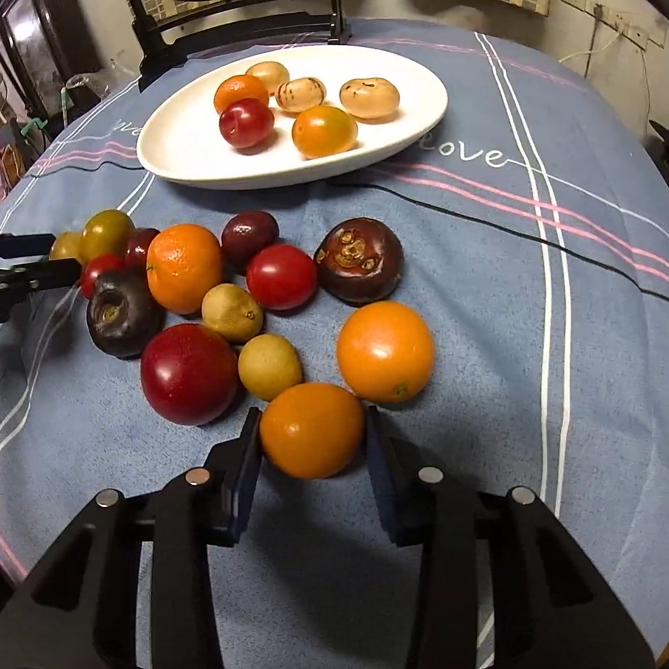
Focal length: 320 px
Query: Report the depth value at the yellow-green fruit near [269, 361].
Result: 4.7 inches.
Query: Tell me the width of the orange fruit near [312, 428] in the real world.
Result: 1.4 inches.
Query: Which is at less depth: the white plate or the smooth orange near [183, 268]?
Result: The smooth orange.
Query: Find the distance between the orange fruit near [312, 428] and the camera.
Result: 3.9 inches.
